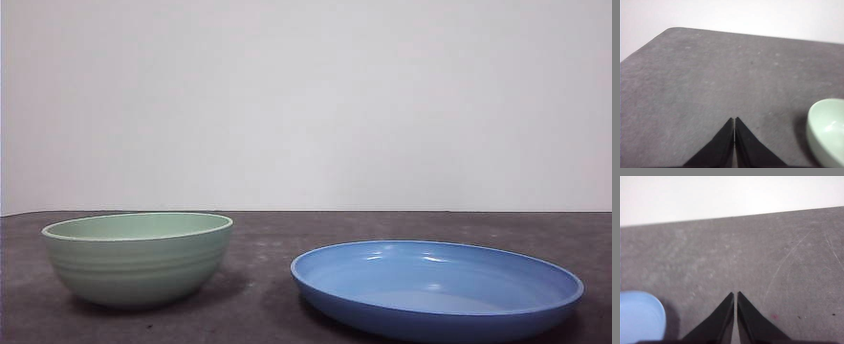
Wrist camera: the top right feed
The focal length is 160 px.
jaw tips to the green bowl at pixel column 827, row 130 forward along the approach axis: 11.7 centimetres
Hand cam up/down from the tool axis for the green bowl at pixel column 827, row 130: down
the green bowl at pixel column 827, row 130 left or right of hand: right
